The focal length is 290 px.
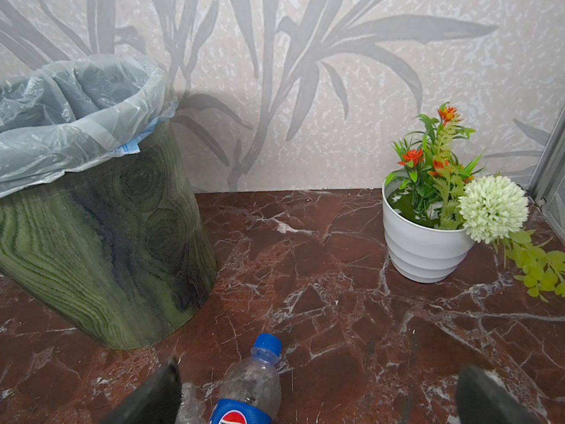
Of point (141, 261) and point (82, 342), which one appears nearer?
point (141, 261)

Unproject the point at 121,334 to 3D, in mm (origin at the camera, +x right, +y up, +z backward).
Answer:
(-191, -137, -377)

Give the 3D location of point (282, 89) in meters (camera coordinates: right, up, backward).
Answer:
(0.003, 0.195, -0.503)

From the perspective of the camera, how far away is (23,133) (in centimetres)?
21.7

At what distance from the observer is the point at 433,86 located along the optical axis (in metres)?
0.455

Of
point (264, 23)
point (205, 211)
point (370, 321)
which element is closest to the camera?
point (370, 321)

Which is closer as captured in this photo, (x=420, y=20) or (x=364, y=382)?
(x=364, y=382)

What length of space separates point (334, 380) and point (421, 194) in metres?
0.224

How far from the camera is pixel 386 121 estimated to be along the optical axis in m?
0.504

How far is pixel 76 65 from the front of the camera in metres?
0.387

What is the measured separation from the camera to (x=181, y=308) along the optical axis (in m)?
0.397

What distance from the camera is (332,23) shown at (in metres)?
0.431

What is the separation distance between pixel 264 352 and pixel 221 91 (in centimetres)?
40.3

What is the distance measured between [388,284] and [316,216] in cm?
17.6

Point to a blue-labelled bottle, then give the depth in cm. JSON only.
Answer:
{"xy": [241, 418], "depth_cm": 26.5}

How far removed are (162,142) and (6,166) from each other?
0.400ft

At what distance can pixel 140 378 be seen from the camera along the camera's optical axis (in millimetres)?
372

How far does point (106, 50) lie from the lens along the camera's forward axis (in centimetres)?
51.8
